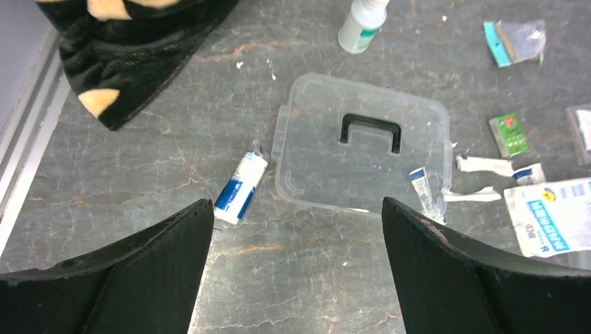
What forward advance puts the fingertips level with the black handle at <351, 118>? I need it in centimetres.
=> 20.8 centimetres.
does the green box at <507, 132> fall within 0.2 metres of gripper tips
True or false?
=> False
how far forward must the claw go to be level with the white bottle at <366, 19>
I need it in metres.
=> Around 0.287 metres forward.
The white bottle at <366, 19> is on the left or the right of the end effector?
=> The answer is right.
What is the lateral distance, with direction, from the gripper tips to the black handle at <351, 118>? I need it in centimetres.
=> 6.8 centimetres to the right, approximately.
